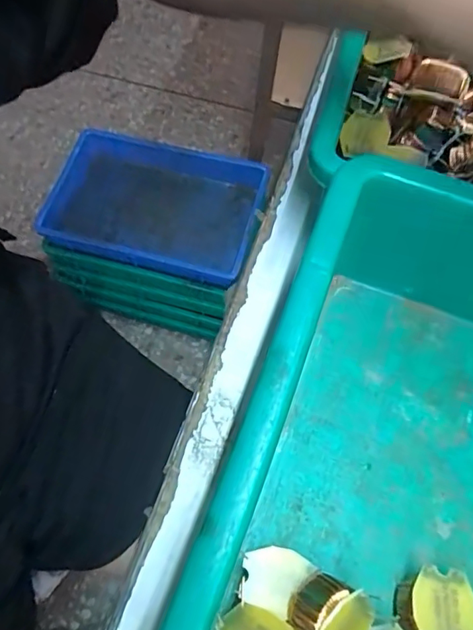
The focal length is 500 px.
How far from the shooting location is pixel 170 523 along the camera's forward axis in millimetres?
225

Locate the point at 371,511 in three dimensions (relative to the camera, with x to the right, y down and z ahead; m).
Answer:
(0.063, 0.092, 0.232)

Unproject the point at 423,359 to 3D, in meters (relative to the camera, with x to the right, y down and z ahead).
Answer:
(0.099, 0.024, 0.270)

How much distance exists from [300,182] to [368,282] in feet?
0.280

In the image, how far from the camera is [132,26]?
1.590 metres

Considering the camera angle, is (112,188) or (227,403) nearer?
(227,403)

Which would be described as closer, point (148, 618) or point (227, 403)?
point (148, 618)

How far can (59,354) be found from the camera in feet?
1.288

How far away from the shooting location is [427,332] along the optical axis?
27.7 centimetres

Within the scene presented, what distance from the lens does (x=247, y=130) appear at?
1378 millimetres

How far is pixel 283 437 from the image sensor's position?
0.243 meters

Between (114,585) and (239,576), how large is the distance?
773 millimetres

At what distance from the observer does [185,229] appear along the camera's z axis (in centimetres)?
94.8

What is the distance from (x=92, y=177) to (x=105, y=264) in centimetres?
18.8

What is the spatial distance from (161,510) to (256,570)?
0.176 feet

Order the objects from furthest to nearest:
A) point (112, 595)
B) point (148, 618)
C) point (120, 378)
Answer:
point (112, 595) > point (120, 378) > point (148, 618)

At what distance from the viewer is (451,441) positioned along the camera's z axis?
0.823 feet

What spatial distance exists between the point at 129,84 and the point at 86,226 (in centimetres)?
70.9

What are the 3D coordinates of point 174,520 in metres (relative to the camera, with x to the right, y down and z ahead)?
(-0.029, 0.096, 0.226)

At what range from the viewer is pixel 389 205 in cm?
24.2

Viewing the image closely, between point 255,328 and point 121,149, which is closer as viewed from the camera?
point 255,328

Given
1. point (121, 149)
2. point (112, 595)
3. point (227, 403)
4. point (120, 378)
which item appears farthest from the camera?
point (121, 149)

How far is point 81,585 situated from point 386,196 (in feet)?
2.819
